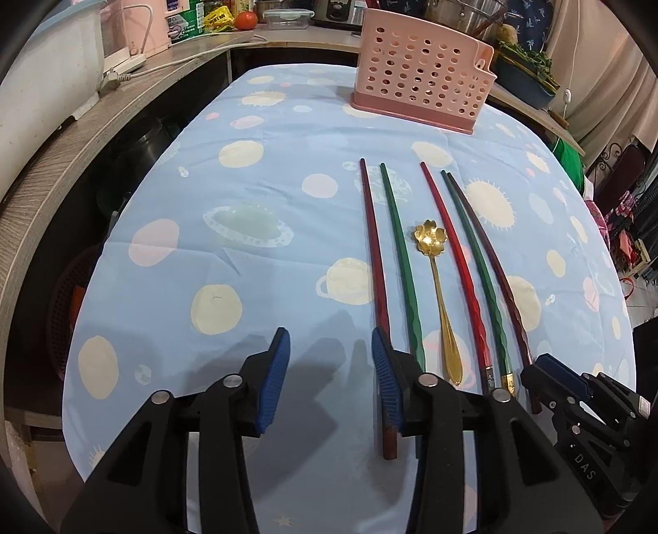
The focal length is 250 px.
**Question:** Distance from the spot at x=337, y=307 to the spot at x=319, y=189 in cm? Digits only.
**Answer:** 10.0

**Question:** Camera-to-spot at x=220, y=291 range in cm? Digits only.
**Answer:** 15.0

**Question:** Is the spot at x=186, y=174 nearer than 30 cm to the camera or not?
**Answer:** Yes.

